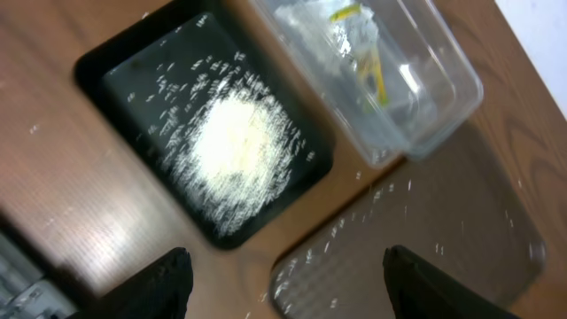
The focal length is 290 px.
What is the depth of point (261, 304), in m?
0.39
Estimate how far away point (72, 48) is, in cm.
33.6
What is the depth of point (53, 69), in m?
0.33
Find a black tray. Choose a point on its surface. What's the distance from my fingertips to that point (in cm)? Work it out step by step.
Where the fingertips would meet: pixel (283, 262), depth ≈ 9.5 cm
Black tray: pixel (183, 62), depth ≈ 36.1 cm
Forward = object depth - fingertip depth = 36.1 - 9.5 = 26.6 cm
Right of the fingertips ≈ -12.8 cm
Down from the fingertips ≈ -15.7 cm
Total distance = √(forward² + right² + down²) = √(26.6² + (-12.8)² + (-15.7)²) = 33.4 cm
